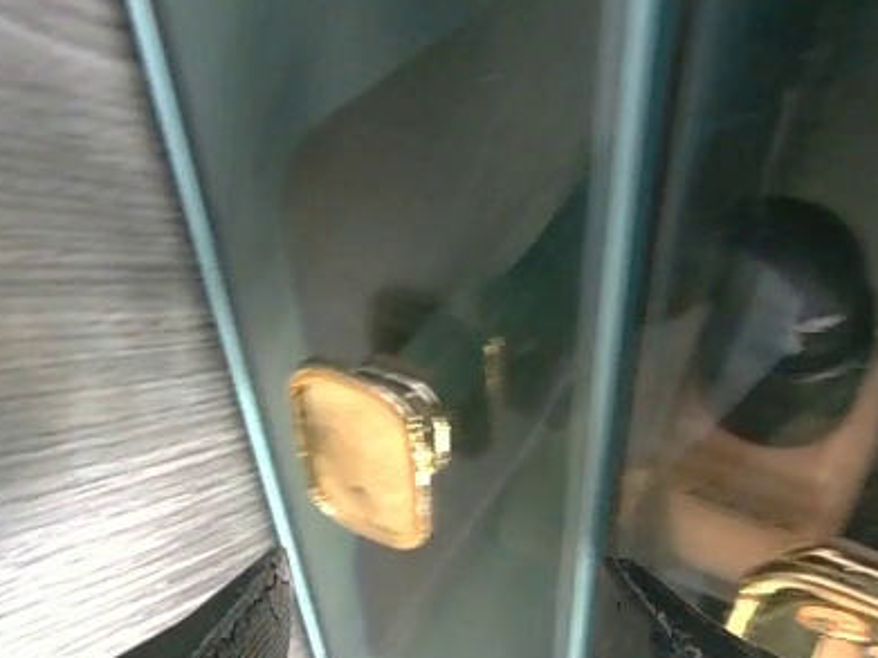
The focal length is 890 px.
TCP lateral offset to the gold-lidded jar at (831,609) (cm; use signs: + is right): 5.0
